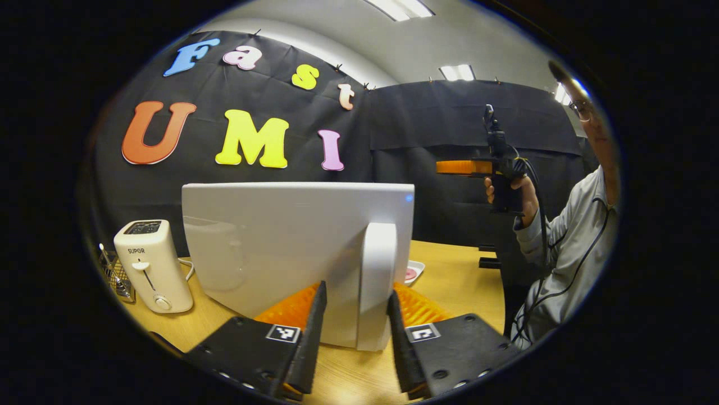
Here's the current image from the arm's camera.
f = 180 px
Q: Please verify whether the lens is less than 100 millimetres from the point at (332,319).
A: No.
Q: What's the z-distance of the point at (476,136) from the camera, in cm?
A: 102.2 centimetres.
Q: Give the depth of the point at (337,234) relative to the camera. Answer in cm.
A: 14.5 centimetres.
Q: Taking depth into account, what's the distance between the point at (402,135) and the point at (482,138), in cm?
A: 63.6 centimetres.
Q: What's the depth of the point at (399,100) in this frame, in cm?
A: 126.1 centimetres.
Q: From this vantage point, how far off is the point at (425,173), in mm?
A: 1236 millimetres.
